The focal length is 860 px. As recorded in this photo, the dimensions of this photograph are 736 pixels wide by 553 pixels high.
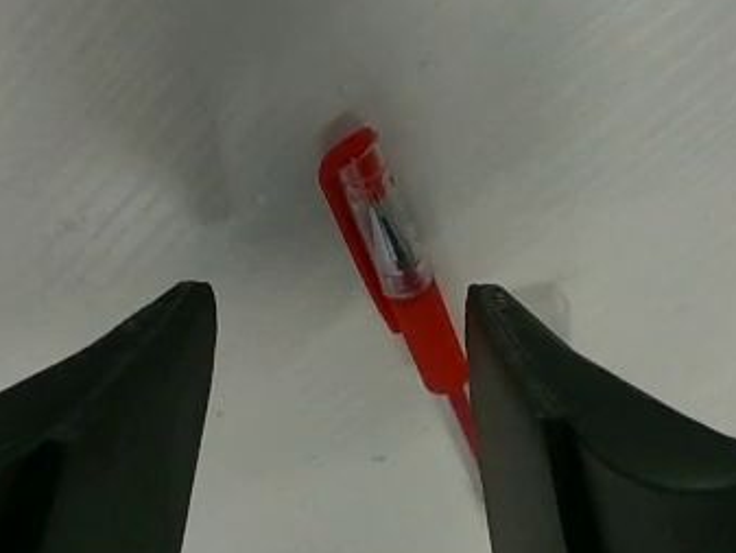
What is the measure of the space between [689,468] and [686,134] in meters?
0.10

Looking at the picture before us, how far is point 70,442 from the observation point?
0.08m

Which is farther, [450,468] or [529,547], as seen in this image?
[450,468]

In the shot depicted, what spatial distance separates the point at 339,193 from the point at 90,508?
0.256 ft

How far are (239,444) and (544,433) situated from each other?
128 millimetres

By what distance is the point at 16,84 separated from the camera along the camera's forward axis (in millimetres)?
133

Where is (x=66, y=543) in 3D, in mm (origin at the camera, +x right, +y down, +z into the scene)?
(-28, 24, 80)

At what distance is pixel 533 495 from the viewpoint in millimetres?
86

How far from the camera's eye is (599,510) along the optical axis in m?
0.06

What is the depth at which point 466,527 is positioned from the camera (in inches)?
9.17

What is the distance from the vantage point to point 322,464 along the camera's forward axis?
0.21 meters

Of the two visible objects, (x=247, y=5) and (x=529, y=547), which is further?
(x=247, y=5)

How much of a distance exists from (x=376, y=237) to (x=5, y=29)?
0.07m

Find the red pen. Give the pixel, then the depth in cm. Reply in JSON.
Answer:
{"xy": [398, 261], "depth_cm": 16.0}

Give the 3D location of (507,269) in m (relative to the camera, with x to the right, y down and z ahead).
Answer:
(0.028, -0.002, 0.173)

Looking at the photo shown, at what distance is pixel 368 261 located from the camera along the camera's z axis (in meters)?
0.16

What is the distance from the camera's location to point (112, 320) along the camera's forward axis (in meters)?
0.17

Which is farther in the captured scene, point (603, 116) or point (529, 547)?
point (603, 116)
